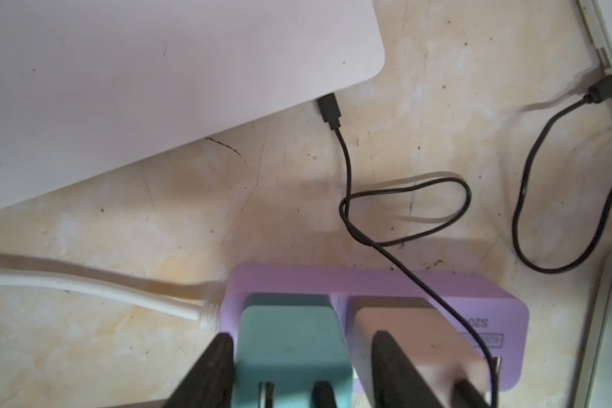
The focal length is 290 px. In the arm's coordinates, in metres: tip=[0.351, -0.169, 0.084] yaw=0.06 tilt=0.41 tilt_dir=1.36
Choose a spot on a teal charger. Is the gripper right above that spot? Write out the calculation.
Teal charger: at (292, 351)
Spot straight below the gripper: (299, 348)
Offset right in the image ≈ -0.003 m
Offset up in the image ≈ 0.000 m
Image right, in the arm's axes = (cos(yaw), sin(yaw)) = (cos(0.06), sin(0.06)) = (0.998, 0.060)
Image up, in the arm's axes = (-sin(yaw), cos(yaw)) = (-0.060, 0.998)
Move = offset right × image right + offset up × image up = -0.003 × (0.998, 0.060) + 0.000 × (-0.060, 0.998) = (-0.003, 0.000) m
New position = tip + move = (0.351, -0.169) + (-0.003, 0.000) = (0.348, -0.169) m
Length of the move = √((-0.003)² + 0.000²) = 0.003 m
Lined up (within 0.02 m)? 0.003 < 0.02, so yes
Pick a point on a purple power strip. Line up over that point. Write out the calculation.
Purple power strip: at (496, 312)
Spot straight below the gripper: (299, 348)
Offset right in the image ≈ 0.104 m
Offset up in the image ≈ -0.015 m (as if seen from straight overhead; perspective puts the point's pixel above the landing spot)
Image right, in the arm's axes = (cos(yaw), sin(yaw)) = (cos(0.06), sin(0.06)) = (0.998, 0.060)
Image up, in the arm's axes = (-sin(yaw), cos(yaw)) = (-0.060, 0.998)
Move = offset right × image right + offset up × image up = 0.104 × (0.998, 0.060) + (-0.015) × (-0.060, 0.998) = (0.105, -0.009) m
New position = tip + move = (0.351, -0.169) + (0.105, -0.009) = (0.456, -0.178) m
Length of the move = √(0.105² + (-0.009)²) = 0.105 m
Lined up before the move (within 0.02 m)? 0.105 ≥ 0.02, so no
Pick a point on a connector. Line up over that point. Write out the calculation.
Connector: at (327, 103)
Spot straight below the gripper: (299, 348)
Offset right in the image ≈ 0.021 m
Offset up in the image ≈ 0.084 m
Image right, in the arm's axes = (cos(yaw), sin(yaw)) = (cos(0.06), sin(0.06)) = (0.998, 0.060)
Image up, in the arm's axes = (-sin(yaw), cos(yaw)) = (-0.060, 0.998)
Move = offset right × image right + offset up × image up = 0.021 × (0.998, 0.060) + 0.084 × (-0.060, 0.998) = (0.016, 0.085) m
New position = tip + move = (0.351, -0.169) + (0.016, 0.085) = (0.367, -0.084) m
Length of the move = √(0.016² + 0.085²) = 0.086 m
Lined up before the move (within 0.02 m)? 0.086 ≥ 0.02, so no
